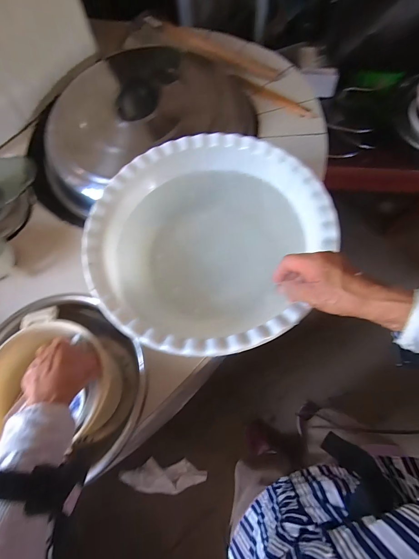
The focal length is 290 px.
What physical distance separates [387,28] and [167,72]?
0.69m

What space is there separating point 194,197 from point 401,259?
1.38 metres

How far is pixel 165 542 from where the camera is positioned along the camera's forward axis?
44.00 inches

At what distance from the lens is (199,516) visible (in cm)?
115.0

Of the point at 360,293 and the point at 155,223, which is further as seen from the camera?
the point at 155,223

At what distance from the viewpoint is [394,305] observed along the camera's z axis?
27.5 cm

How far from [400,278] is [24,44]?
1.73 m

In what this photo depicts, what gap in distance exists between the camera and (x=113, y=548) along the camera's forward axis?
1.09 m

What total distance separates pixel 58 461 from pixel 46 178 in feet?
2.16

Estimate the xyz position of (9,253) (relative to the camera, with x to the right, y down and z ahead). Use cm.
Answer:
(-40.9, -5.3, 59.2)

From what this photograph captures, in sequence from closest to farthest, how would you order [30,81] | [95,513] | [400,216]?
[30,81] < [95,513] < [400,216]

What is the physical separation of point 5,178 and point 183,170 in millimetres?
460

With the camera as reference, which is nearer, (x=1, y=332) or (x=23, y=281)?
(x=1, y=332)

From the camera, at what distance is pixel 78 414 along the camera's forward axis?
0.38 meters

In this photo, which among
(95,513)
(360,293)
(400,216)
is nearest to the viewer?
(360,293)

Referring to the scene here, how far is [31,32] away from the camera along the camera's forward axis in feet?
2.12

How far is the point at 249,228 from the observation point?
20.77 inches

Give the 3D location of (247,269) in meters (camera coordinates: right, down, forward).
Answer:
(0.069, -0.019, 0.525)

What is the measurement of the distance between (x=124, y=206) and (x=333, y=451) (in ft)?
1.70

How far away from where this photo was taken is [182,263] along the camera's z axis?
524 mm

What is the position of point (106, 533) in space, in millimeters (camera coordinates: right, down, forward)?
(-395, 975, 1110)

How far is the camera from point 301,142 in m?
0.66

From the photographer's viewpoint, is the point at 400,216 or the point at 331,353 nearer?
the point at 331,353
